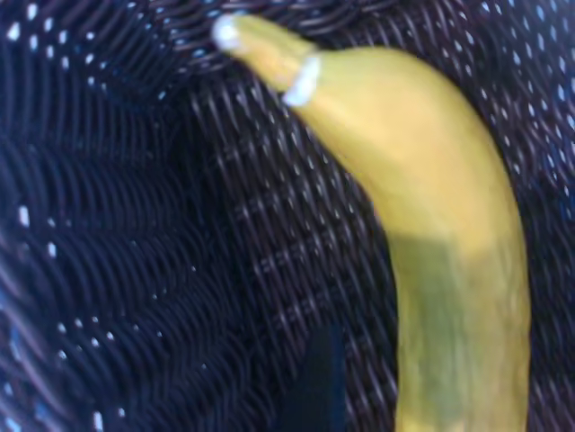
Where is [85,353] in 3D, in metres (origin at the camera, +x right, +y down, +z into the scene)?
(-0.042, 0.030, 0.095)

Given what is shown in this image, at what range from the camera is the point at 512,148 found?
0.164 meters

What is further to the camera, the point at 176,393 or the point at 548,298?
the point at 548,298

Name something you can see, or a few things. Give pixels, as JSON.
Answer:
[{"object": "banana", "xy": [431, 226]}]

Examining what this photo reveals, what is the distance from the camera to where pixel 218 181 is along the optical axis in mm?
153

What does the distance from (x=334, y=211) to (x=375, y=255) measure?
0.067 ft

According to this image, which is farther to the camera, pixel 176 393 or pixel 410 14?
pixel 410 14

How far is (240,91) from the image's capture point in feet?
0.516

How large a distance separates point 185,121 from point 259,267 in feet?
0.178

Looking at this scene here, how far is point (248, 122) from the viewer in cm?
15.6

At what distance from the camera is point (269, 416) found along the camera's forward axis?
0.150 metres

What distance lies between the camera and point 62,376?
8.8 centimetres

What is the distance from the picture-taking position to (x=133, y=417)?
101 mm

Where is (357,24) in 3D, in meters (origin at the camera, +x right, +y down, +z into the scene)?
(0.023, -0.062, 0.160)

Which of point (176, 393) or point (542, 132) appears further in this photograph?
point (542, 132)

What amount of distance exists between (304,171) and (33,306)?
0.301 ft

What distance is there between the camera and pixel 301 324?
0.154 m
